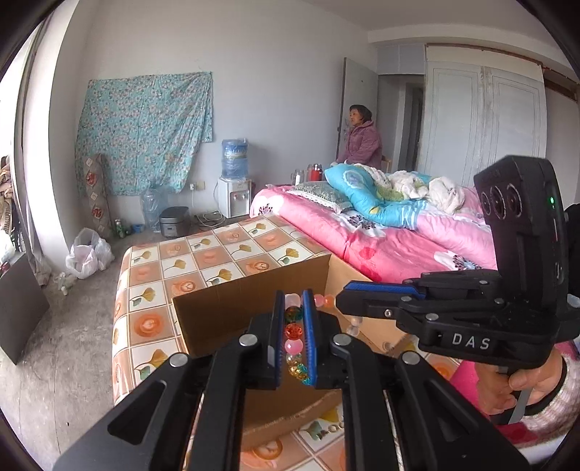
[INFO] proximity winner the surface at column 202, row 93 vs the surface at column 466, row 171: The surface at column 202, row 93.
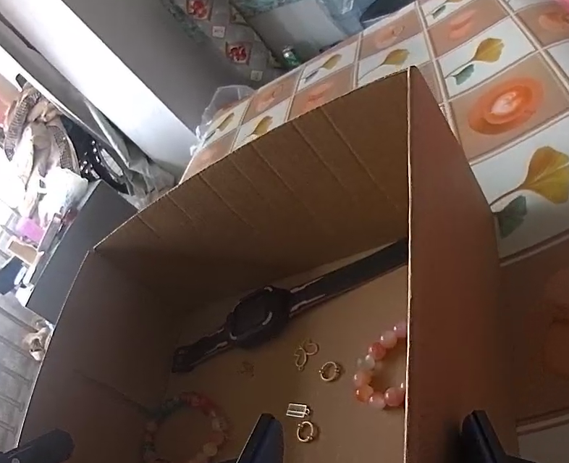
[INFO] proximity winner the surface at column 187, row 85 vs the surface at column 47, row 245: The surface at column 47, row 245.
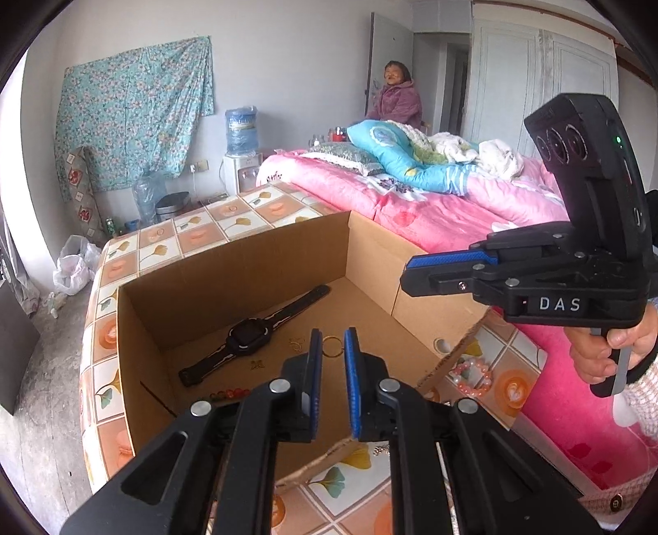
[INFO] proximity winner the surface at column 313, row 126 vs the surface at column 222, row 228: The surface at column 222, row 228.
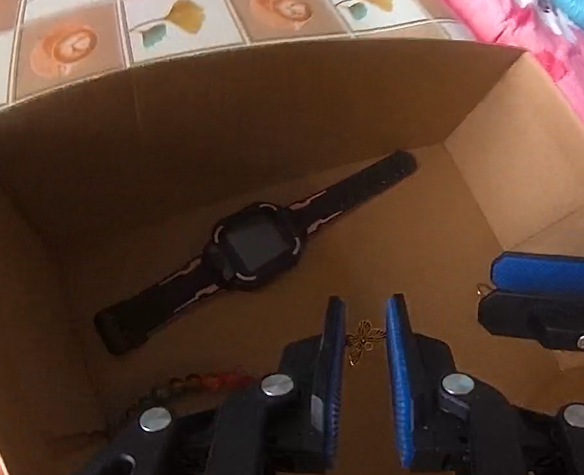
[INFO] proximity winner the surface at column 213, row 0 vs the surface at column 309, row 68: The surface at column 309, row 68.
